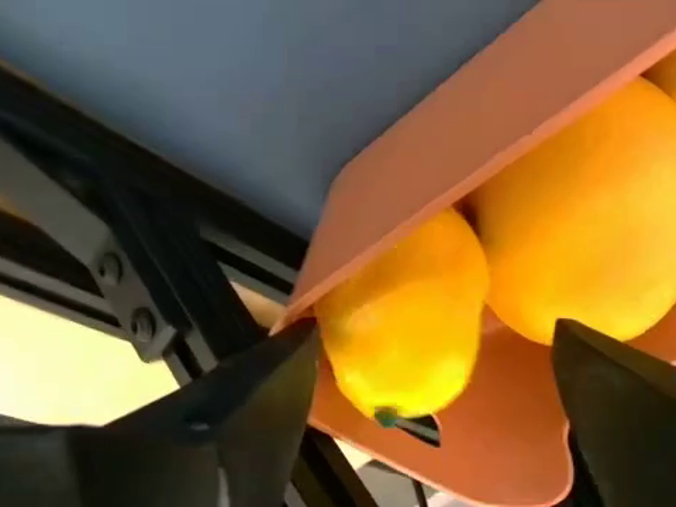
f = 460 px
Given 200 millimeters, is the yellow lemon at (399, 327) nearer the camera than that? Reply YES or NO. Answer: YES
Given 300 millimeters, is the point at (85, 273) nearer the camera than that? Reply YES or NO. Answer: YES
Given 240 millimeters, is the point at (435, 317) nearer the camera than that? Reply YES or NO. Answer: YES
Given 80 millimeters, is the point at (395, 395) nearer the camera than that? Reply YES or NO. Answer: NO
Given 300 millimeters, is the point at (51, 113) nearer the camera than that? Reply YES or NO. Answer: YES
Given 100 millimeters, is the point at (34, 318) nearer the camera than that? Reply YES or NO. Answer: NO
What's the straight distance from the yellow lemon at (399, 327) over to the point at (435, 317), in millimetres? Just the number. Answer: 9
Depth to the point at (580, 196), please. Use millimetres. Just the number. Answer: 113
